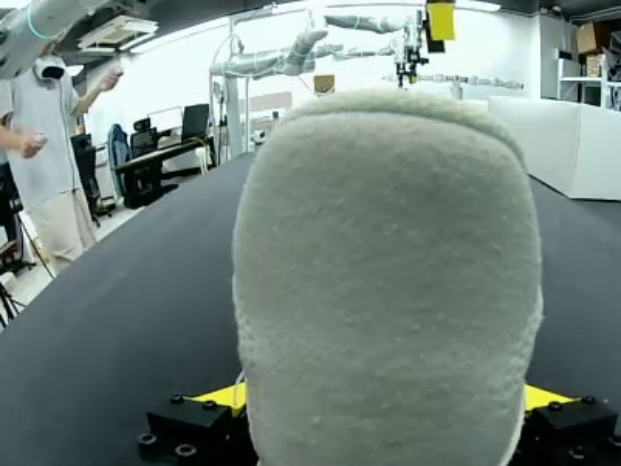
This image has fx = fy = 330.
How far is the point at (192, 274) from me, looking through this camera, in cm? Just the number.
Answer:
26.9
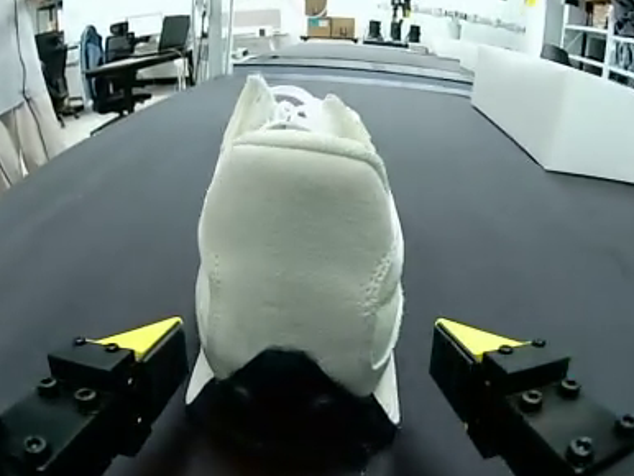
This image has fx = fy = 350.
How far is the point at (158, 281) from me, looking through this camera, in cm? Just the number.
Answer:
20.3
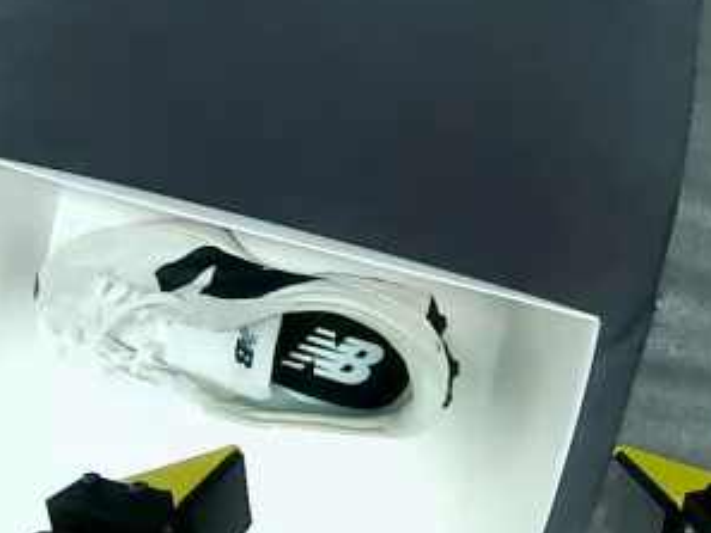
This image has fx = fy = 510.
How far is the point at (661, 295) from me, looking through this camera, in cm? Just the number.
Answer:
34.1
